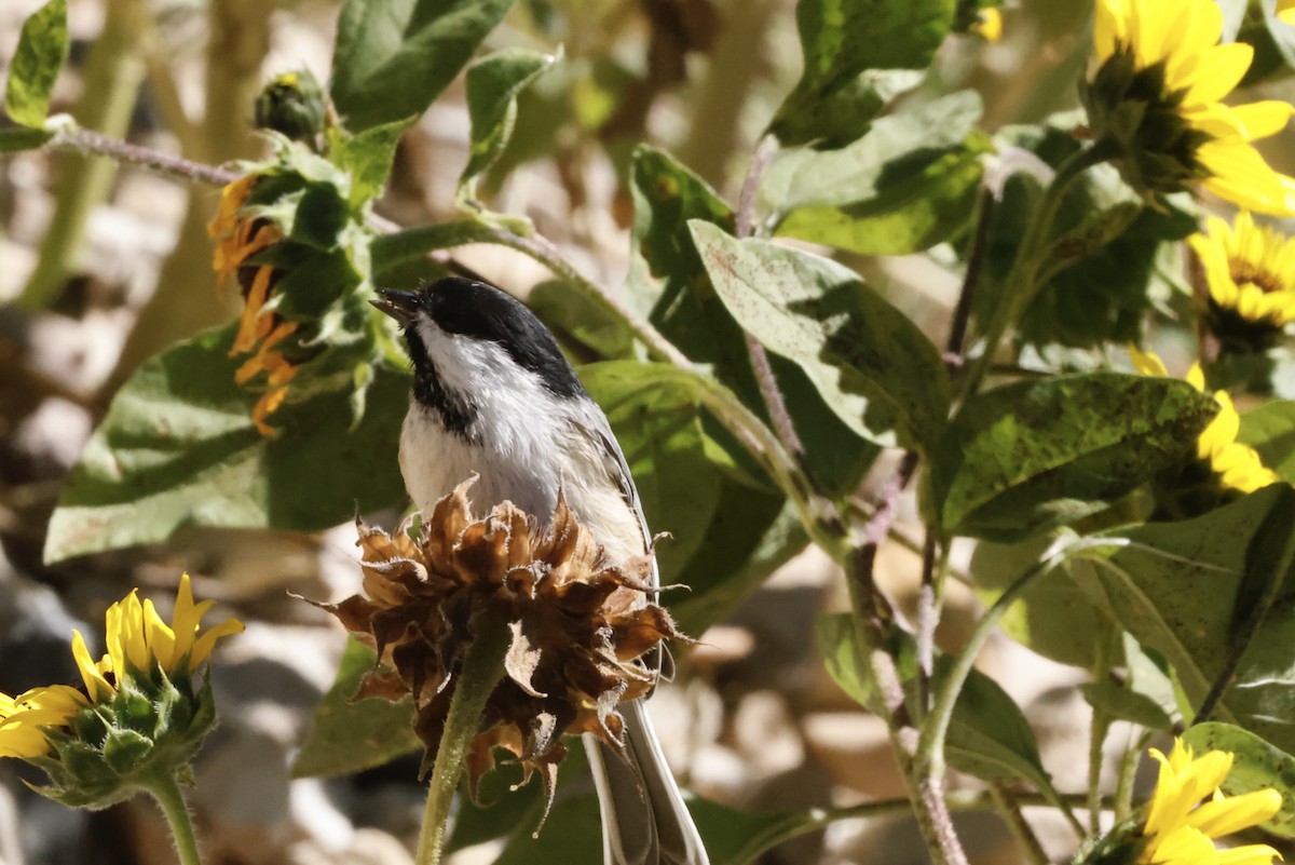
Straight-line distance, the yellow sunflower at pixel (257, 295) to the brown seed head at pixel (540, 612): 123 millimeters.
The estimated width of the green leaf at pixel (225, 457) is 48 millimeters.
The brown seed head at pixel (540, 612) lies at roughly 372 millimeters from the camera.
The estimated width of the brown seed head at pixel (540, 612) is 54 millimeters.
